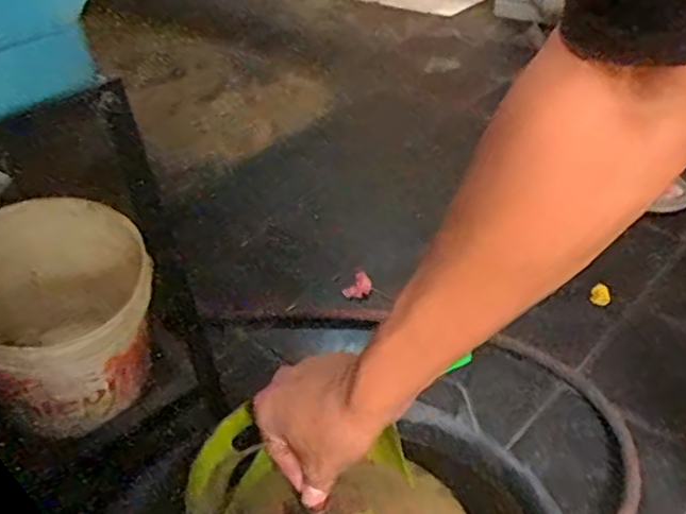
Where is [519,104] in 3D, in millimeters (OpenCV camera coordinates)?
(81, -70, 330)

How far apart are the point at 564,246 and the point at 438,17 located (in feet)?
6.439

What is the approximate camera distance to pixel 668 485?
83.7 cm

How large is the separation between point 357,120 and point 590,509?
1015mm

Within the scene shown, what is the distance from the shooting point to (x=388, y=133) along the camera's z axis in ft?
5.373

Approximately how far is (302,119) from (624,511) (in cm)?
129.0

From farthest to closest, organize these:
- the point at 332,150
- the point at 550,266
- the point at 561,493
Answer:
the point at 332,150
the point at 561,493
the point at 550,266

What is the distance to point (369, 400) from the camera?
17.06 inches

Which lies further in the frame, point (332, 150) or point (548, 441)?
point (332, 150)

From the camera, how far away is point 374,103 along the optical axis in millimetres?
1761

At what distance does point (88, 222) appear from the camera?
807mm

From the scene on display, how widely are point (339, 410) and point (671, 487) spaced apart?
57.4cm

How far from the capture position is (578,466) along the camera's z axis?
0.861 m

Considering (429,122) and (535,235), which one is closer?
(535,235)

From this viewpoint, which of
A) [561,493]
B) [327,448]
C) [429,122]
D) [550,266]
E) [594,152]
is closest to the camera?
[594,152]

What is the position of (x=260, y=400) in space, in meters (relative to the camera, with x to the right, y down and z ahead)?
(-0.058, 0.100, 0.501)

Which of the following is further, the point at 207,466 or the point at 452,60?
the point at 452,60

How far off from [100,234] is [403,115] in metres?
1.065

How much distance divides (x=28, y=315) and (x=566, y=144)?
71.3 centimetres

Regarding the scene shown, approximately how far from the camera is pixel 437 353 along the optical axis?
41.3 centimetres

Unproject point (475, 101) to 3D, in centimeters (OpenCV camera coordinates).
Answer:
(32.9, -38.5, 177.2)

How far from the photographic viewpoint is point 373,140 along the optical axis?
154.1 centimetres

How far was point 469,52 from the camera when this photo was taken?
1884 mm
